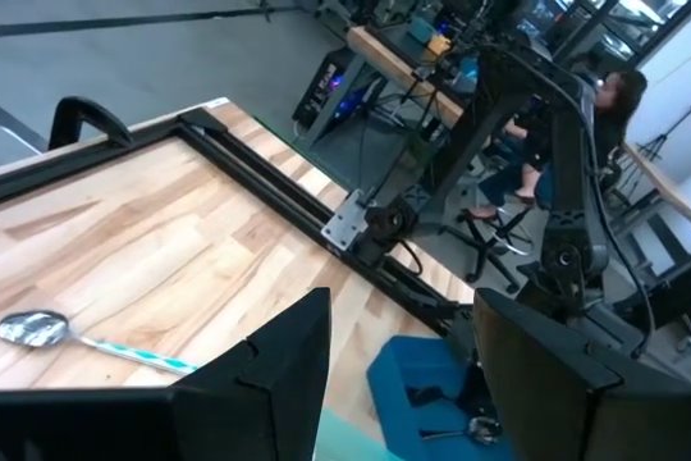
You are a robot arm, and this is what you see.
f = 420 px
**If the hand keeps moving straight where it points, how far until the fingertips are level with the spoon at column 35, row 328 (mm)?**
222mm

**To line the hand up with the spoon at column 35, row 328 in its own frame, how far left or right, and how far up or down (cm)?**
left 30.9cm and down 15.1cm

